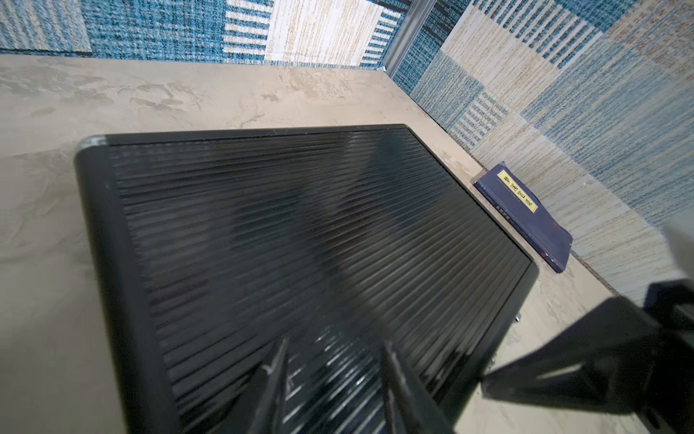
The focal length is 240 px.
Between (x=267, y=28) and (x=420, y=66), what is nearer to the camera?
(x=267, y=28)

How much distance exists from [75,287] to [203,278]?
0.245 ft

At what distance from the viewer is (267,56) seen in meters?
0.385

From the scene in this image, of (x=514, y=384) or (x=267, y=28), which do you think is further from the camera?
(x=267, y=28)

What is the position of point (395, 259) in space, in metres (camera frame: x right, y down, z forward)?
(0.043, 0.033, 0.176)

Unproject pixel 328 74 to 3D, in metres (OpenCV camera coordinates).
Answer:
(-0.013, -0.223, 0.426)

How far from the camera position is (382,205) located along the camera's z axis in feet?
0.676

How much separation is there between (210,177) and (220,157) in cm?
2.1

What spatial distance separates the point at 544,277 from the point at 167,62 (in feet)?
1.832

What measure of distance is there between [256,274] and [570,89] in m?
0.592

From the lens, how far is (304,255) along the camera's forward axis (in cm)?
14.6

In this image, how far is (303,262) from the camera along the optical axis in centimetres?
14.4

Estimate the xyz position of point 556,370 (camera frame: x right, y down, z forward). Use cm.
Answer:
(11.7, 7.9, 12.8)

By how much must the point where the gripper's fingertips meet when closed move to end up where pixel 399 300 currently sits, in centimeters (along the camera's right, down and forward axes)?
(4.1, 0.4, 6.3)

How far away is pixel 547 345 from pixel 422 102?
1.905 feet

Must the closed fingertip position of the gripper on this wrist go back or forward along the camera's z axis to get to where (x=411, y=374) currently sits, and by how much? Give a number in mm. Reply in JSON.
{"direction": "back", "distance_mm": 22}

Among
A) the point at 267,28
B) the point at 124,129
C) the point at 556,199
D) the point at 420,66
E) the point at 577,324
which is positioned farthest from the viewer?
the point at 420,66

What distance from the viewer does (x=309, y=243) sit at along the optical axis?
15.3 cm

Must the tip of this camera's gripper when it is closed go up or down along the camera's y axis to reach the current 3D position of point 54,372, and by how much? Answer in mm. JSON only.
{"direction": "down", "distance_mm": 19}

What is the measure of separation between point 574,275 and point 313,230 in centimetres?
48.4

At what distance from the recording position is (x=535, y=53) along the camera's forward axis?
44.2cm

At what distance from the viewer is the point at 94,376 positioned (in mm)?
116

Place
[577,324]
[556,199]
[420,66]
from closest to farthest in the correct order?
[577,324] → [556,199] → [420,66]

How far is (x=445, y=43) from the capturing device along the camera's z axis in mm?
535

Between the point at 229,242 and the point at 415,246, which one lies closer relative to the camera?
the point at 229,242

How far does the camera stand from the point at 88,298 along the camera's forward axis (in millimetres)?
128

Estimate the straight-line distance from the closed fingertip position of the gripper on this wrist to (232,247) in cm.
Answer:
7.4
